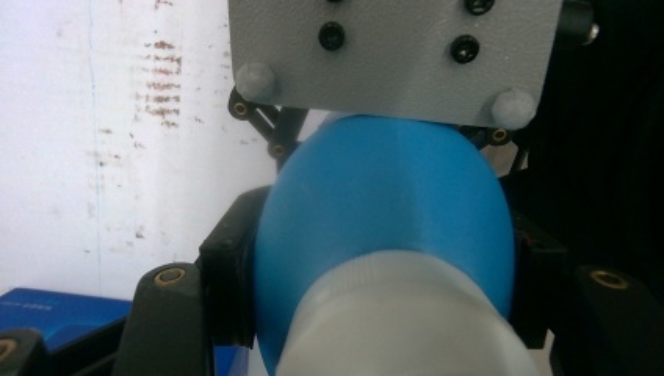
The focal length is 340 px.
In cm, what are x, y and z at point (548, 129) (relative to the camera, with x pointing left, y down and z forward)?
(-26.9, -7.4, 41.9)

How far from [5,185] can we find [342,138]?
1.319ft

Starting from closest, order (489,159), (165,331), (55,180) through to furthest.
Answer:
(165,331), (55,180), (489,159)

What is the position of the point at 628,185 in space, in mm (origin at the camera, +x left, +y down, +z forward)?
(-307, -4, 349)

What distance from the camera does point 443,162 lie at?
7.5 cm

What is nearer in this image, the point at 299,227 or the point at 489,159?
the point at 299,227

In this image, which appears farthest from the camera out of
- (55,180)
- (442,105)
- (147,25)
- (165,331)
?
(55,180)

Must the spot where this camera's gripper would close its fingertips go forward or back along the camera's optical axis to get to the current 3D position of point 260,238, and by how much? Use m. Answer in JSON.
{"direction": "back", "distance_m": 0.035}

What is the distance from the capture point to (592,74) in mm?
357

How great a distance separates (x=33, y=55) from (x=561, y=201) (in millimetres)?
575

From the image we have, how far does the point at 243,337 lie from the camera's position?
0.078 metres

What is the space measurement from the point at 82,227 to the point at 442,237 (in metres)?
0.383

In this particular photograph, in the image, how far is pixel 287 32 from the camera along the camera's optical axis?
0.238 feet

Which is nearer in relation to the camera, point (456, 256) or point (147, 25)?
point (456, 256)

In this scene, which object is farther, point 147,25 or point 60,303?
point 60,303

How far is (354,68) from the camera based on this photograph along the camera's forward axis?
2.94 inches

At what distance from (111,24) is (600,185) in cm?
51.4

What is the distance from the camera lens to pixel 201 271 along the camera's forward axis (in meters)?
0.073

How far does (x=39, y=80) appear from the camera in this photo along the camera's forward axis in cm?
29.9

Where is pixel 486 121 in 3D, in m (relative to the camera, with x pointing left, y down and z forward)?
(-0.035, -0.015, 0.077)

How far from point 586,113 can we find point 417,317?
43.8 centimetres

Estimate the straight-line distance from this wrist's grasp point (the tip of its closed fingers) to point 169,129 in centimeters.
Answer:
26.0

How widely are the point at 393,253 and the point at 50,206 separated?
0.393m

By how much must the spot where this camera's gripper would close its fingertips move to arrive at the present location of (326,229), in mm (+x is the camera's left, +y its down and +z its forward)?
(11, 1, -45)

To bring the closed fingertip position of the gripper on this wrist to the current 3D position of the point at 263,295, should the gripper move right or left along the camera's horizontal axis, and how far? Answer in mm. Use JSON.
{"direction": "left", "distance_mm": 25}

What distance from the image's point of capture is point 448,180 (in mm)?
73

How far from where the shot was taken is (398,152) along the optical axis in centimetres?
7.4
